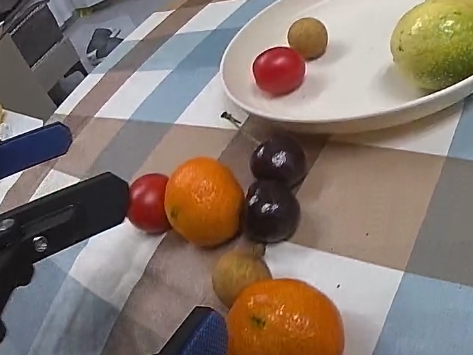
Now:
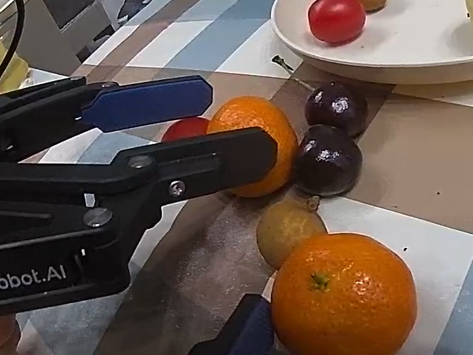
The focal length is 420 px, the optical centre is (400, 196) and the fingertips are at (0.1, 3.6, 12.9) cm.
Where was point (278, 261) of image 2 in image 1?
[230, 303]
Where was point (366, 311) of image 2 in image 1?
[296, 344]
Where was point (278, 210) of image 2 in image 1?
[228, 259]
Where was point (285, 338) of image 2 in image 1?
out of view
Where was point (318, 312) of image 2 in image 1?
[259, 346]
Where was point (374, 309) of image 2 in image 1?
[303, 342]
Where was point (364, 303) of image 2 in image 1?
[294, 337]
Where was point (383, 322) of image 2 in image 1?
[312, 353]
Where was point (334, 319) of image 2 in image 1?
[272, 352]
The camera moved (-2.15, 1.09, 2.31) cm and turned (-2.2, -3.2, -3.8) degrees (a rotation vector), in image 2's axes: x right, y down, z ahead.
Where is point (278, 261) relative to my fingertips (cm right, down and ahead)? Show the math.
Match in image 1: (230, 303)
Lens distortion: too large to triangulate
Depth ≈ 14.9 cm
Right of the camera ≈ -4.5 cm
Down from the camera ≈ 2.4 cm
From the fingertips = (right, down, depth) - fingertips = (-4.5, 2.4, 14.9) - (0.1, 3.6, 12.9) = (-4.6, -1.2, 2.0) cm
Is that point where the fingertips would close? no
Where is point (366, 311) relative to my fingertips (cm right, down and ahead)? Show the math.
Match in image 1: (296, 344)
Lens distortion: too large to triangulate
Depth ≈ 11.6 cm
Right of the camera = (x - centre x) · depth / focal length = (366 - 400) · 11.6 / 420 = -0.9 cm
Down from the camera = (y - centre y) · depth / focal length = (311 - 196) · 11.6 / 420 = 3.2 cm
From the fingertips = (right, down, depth) - fingertips = (-0.9, 3.2, 11.6) - (0.1, 3.6, 12.9) = (-1.0, -0.4, -1.3) cm
Is that point where the fingertips would close? yes
